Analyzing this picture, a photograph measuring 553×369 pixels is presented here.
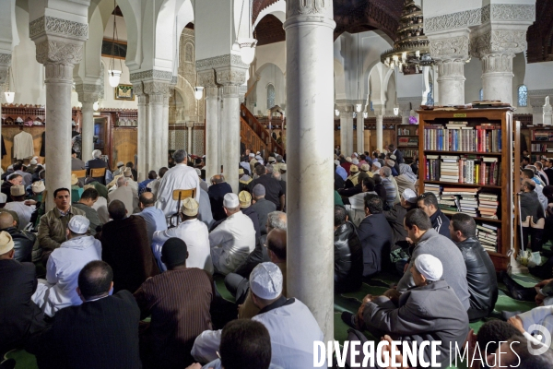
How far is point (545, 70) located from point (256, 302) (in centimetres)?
1572

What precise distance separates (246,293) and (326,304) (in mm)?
799

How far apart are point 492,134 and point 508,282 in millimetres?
1602

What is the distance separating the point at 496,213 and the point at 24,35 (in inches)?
523

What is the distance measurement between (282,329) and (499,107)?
384 cm

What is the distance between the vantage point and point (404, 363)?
2.60m

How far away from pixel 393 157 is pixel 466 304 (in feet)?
27.3

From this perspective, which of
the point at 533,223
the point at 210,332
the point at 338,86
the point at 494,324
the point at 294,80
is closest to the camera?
the point at 494,324

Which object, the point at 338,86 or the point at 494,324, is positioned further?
the point at 338,86

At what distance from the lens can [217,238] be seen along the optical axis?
4566mm

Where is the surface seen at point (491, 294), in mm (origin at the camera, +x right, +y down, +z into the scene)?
(1722, 881, 3518)

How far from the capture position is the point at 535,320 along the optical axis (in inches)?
94.5

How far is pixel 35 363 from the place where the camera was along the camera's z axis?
2959mm

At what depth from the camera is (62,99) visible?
5.92m

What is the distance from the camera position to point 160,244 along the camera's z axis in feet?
13.1

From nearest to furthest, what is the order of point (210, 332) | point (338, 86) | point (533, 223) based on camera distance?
point (210, 332) → point (533, 223) → point (338, 86)

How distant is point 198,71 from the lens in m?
8.29

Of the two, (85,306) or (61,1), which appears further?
(61,1)

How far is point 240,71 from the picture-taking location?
7988 millimetres

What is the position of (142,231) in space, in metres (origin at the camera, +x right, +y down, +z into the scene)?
(-1.18, 0.41, 3.87)

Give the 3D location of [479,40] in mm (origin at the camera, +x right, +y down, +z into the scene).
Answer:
(2718, -1929, 5879)

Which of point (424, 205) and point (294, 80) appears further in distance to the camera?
point (424, 205)

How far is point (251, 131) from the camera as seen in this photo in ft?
49.9
